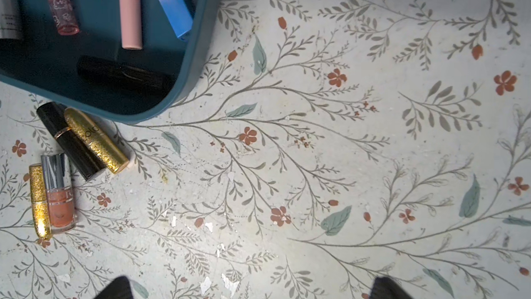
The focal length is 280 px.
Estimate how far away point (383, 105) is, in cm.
23.7
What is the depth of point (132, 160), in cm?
27.7
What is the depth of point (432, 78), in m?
0.229
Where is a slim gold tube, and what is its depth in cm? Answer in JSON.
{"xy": [36, 171], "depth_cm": 27.7}
